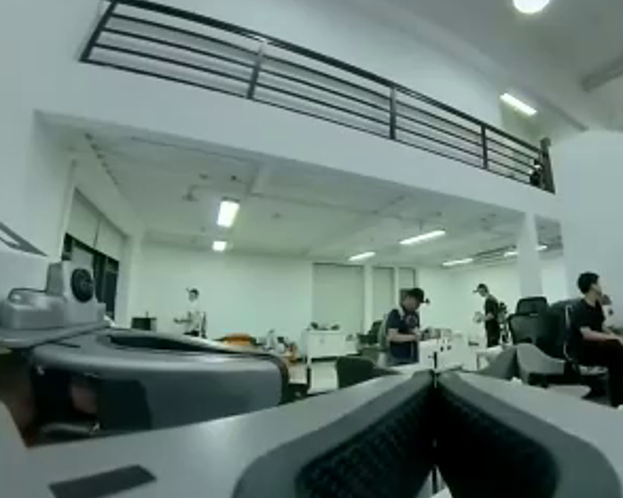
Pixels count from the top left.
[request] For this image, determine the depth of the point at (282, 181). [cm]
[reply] 397.0 centimeters
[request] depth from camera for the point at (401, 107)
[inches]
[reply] 144.8 inches
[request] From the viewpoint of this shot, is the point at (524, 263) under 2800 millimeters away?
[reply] No
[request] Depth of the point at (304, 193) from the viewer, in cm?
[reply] 430.5 centimeters
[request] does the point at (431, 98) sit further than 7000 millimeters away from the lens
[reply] No
